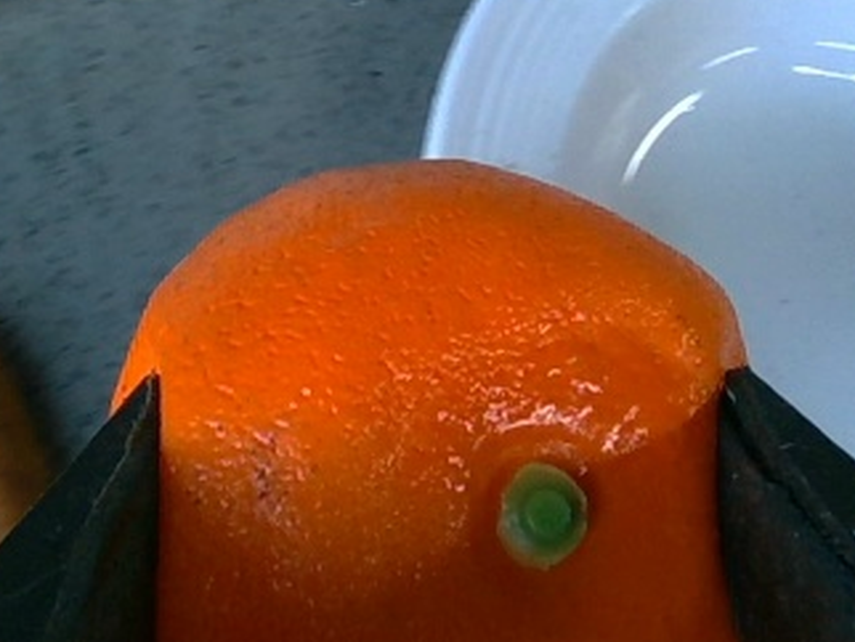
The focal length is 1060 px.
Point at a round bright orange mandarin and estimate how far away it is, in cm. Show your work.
Pixel: (444, 584)
Endpoints: (162, 500), (716, 477)
Apparent size = √((716 − 162)² + (500 − 477)²) = 554 px
True size ≈ 4.8 cm
Distance = focal length × true size / apparent size = 1060 × 4.8 / 554 = 9.2 cm
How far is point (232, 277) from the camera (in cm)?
9.7
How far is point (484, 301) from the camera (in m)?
0.092
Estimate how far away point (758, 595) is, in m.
0.089
